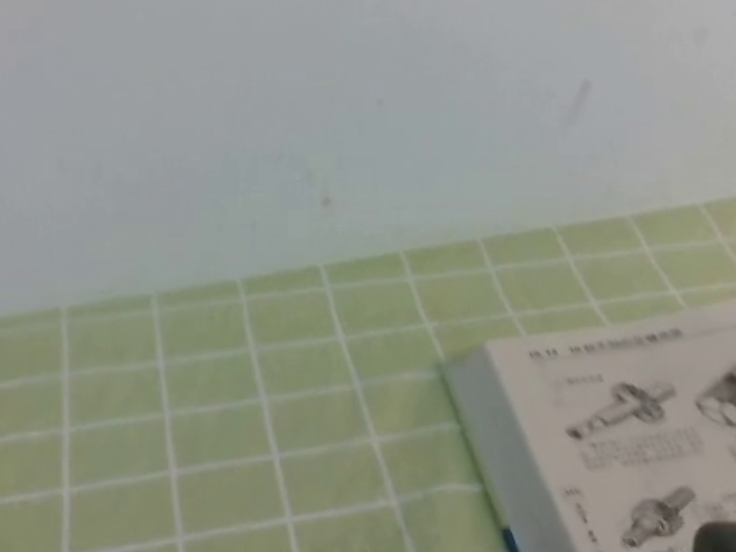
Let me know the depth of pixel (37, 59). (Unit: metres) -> Approximately 0.487 metres.
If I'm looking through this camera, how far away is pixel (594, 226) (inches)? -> I'd estimate 25.4 inches.
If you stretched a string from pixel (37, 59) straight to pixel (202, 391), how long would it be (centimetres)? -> Roughly 17.6 centimetres in a straight line.
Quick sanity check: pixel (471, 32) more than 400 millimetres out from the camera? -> yes
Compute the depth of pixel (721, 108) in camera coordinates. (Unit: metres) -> Somewhere near 0.620 metres.
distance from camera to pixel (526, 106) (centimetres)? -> I'd estimate 58.1 centimetres.
